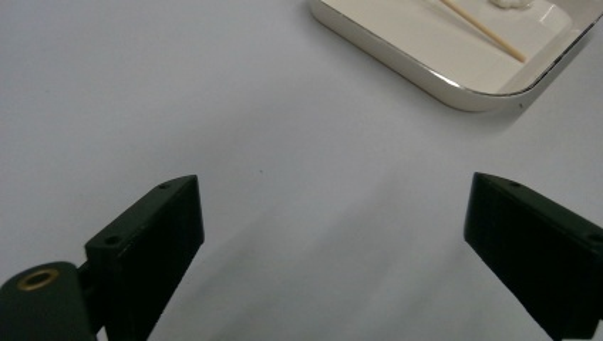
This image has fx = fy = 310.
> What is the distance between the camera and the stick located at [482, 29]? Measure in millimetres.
About 192 millimetres from the camera.
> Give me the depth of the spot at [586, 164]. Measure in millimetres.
Close to 147 millimetres.
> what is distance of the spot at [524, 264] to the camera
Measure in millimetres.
Its depth is about 73 millimetres.
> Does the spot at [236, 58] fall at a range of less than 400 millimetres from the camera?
yes
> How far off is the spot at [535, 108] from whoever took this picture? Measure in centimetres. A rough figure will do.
Roughly 16 centimetres.
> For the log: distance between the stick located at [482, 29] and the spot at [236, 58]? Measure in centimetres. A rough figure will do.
Just about 15 centimetres.
